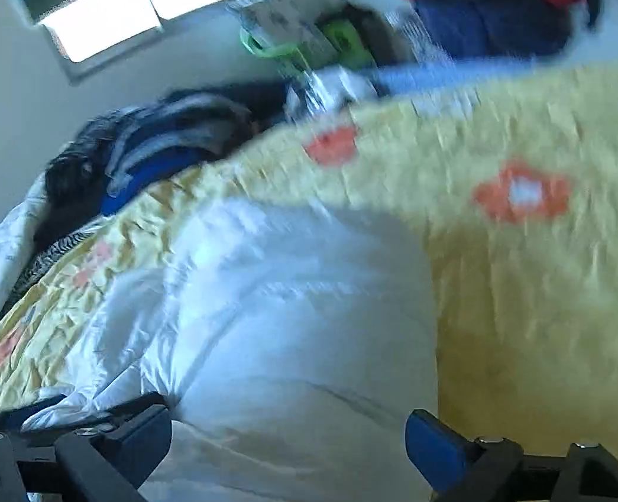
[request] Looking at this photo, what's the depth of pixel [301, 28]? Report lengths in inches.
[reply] Pixel [301, 28] sits about 83.1 inches away.
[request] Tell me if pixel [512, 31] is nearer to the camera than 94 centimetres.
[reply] Nope.
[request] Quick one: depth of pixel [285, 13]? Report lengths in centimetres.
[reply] That's 208.1 centimetres.
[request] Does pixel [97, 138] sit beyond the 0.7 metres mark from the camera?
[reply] Yep.
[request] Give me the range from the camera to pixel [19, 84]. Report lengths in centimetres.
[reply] I'd say 166.0 centimetres.
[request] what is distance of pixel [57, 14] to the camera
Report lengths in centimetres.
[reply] Somewhere near 169.6 centimetres.
